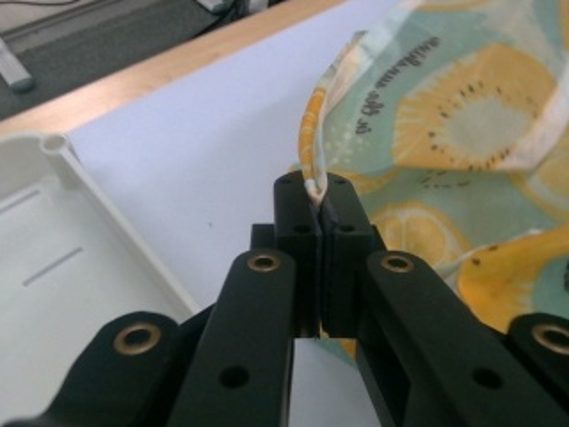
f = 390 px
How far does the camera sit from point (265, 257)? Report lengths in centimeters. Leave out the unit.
8.0
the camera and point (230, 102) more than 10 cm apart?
yes
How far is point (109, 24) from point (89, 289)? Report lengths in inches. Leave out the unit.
58.9
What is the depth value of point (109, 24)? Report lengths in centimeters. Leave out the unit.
140.5
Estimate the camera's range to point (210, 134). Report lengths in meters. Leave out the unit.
0.295
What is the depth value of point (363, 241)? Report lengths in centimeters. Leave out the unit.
8.5
